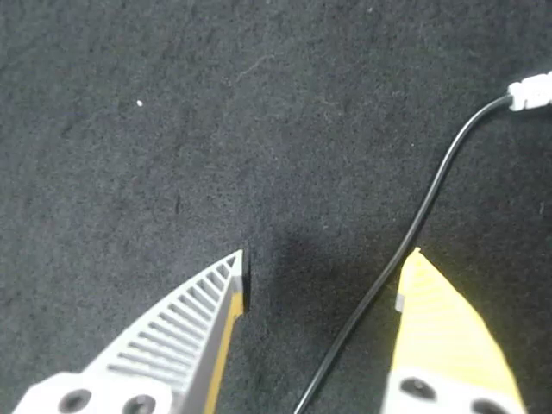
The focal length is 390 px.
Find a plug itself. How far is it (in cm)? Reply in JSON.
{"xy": [532, 90], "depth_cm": 12.5}
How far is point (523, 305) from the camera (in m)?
0.13
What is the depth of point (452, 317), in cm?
9.5
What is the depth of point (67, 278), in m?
0.15
